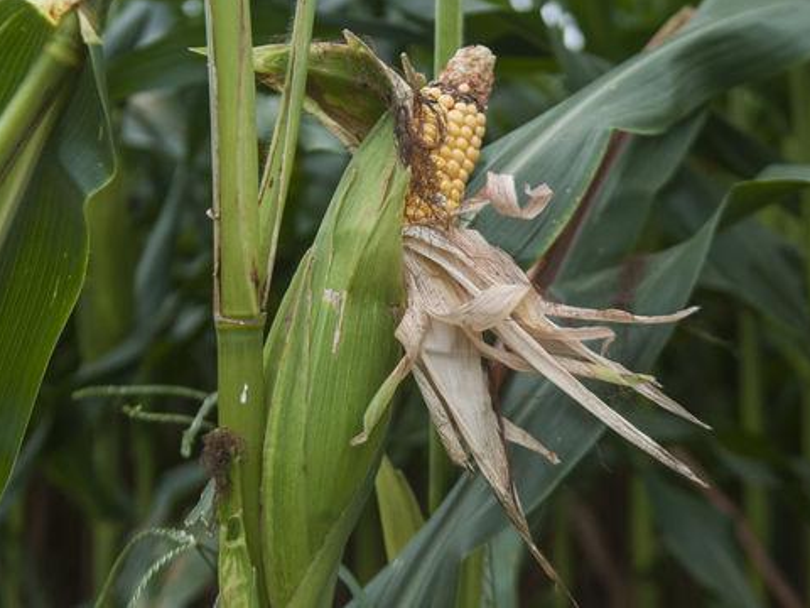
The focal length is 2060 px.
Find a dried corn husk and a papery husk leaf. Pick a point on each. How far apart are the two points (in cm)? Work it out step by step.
Dried corn husk: at (490, 316), depth ≈ 85.8 cm
Papery husk leaf: at (508, 198), depth ≈ 90.4 cm
Gap in the image plane ≈ 5.1 cm
Depth gap = 90.4 − 85.8 = 4.6 cm
Total distance = √(gap in the image plane² + depth gap²) = √(5.1² + 4.6²) = 6.9 cm
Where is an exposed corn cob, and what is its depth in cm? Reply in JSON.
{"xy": [446, 135], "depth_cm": 89.1}
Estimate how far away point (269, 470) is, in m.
0.851
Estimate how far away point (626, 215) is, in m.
1.190
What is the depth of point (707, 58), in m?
1.202
